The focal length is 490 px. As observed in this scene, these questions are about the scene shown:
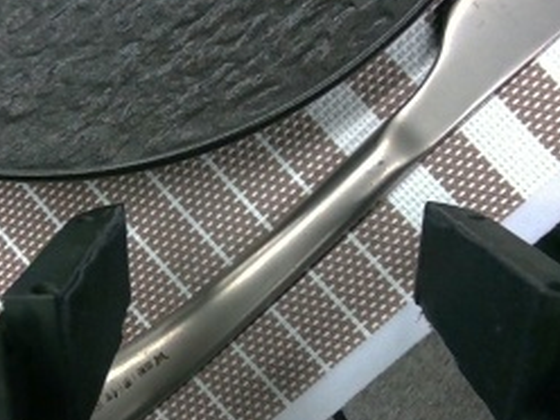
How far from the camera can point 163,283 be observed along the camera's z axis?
0.394 ft

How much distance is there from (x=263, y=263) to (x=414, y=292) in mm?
36

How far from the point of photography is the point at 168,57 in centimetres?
10.1

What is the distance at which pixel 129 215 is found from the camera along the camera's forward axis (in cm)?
11.9

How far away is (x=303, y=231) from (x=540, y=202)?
5.5 centimetres

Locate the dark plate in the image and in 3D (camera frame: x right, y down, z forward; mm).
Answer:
(73,32), at (-45, -39, 103)

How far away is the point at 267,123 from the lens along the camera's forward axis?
0.10 m

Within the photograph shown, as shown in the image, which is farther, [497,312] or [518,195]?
[518,195]

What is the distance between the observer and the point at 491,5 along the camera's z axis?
0.12 metres

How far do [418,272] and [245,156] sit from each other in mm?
47

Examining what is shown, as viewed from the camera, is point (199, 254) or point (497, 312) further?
point (199, 254)

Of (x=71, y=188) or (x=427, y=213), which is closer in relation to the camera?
(x=427, y=213)

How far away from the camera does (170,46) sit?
0.10 metres

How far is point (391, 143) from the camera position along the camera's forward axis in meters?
0.12

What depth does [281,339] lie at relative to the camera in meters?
0.12

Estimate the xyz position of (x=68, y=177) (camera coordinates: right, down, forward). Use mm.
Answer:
(-43, -7, 97)

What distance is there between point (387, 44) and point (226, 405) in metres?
0.09

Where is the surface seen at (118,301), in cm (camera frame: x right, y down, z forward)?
(-3.0, 1.7, 8.9)
